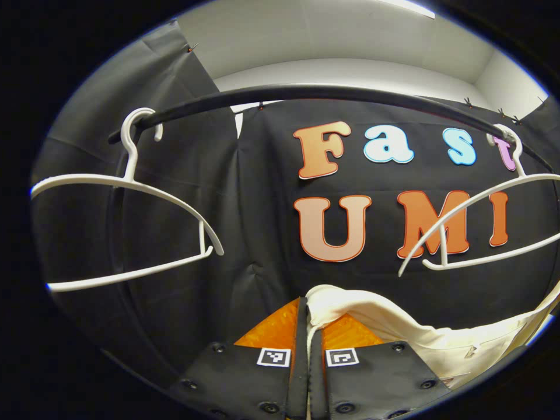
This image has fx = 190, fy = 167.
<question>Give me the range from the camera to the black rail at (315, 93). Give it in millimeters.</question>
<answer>123 millimeters.</answer>
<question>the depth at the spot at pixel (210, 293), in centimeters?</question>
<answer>Estimated at 57.9 centimeters.</answer>
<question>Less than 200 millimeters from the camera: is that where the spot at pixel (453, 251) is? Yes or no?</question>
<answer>no</answer>
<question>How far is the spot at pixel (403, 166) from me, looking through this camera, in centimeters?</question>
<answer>Depth: 61.8 centimeters.</answer>
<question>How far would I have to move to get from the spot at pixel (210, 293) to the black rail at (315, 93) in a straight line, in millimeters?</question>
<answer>Best guess: 698 millimeters.</answer>
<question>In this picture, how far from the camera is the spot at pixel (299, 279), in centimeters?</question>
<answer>Somewhere near 76.8 centimeters.</answer>
